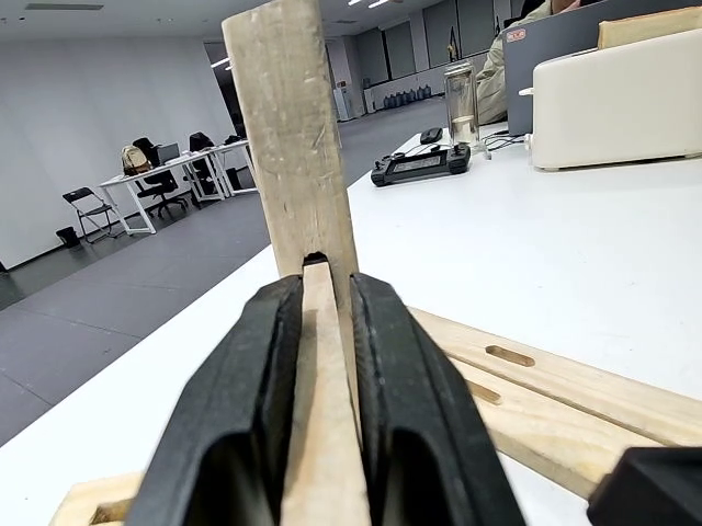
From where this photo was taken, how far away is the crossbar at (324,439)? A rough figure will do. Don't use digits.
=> Sixty-one millimetres
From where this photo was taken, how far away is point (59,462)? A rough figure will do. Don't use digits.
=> Three hundred millimetres
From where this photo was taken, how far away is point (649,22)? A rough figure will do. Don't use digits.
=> Five hundred twenty-seven millimetres
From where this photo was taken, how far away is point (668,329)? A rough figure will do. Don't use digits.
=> Two hundred fifty-five millimetres
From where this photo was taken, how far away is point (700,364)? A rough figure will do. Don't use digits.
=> Two hundred twenty millimetres
